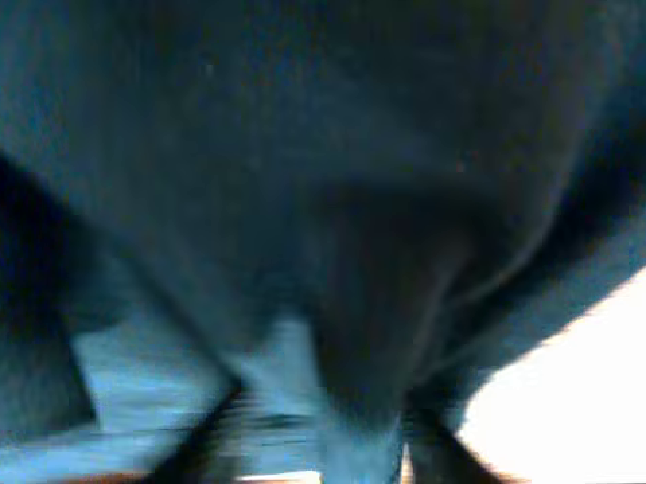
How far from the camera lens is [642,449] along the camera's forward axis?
0.109 metres

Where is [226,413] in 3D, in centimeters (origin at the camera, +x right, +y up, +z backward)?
(-1.6, -2.9, -7.4)

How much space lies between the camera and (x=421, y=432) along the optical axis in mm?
69

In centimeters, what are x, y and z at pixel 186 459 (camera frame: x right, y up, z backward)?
(-1.9, -3.0, -6.0)

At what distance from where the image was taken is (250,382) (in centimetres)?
9.7

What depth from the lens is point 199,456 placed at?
6.1cm

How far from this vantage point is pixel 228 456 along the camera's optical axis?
0.068 m

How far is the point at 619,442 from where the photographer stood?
0.107 meters

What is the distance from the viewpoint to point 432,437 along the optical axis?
0.066m

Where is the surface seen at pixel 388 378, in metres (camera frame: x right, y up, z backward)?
(0.013, -0.027, -0.085)

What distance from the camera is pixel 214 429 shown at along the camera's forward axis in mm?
68

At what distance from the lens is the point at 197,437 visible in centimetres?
6.5
